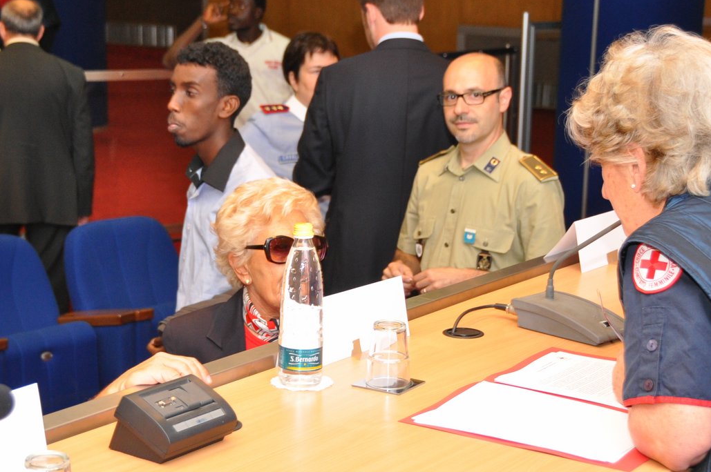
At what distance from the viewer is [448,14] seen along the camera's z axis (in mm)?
10345

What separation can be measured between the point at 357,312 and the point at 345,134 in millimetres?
2012

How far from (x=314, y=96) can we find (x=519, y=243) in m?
1.22

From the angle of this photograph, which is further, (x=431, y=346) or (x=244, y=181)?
(x=244, y=181)

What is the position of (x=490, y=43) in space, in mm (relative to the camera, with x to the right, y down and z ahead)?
(1220, -1742, 9651)

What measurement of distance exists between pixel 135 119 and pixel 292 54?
6.74 feet

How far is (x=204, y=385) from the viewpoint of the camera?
1984 mm

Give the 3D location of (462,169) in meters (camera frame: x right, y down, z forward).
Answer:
(0.37, -0.23, 3.70)

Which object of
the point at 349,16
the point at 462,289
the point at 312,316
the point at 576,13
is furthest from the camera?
the point at 349,16

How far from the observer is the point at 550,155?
344 inches

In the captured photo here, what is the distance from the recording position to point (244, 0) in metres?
6.76

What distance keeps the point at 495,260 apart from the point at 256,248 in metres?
1.24

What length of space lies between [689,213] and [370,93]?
2.53m

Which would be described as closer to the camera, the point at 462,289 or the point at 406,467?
the point at 406,467

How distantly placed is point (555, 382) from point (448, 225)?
1451 mm

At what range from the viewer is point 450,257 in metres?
3.68

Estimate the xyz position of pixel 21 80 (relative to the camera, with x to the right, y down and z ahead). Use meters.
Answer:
(-1.56, -0.73, 4.88)

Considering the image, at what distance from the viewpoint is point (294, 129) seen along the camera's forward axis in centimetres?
522

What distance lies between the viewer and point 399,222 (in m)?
4.40

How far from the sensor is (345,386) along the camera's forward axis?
7.41 feet

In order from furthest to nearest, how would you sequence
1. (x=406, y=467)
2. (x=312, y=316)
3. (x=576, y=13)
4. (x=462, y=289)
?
(x=576, y=13) → (x=462, y=289) → (x=312, y=316) → (x=406, y=467)

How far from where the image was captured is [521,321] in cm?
274

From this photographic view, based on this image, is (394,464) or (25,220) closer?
(394,464)
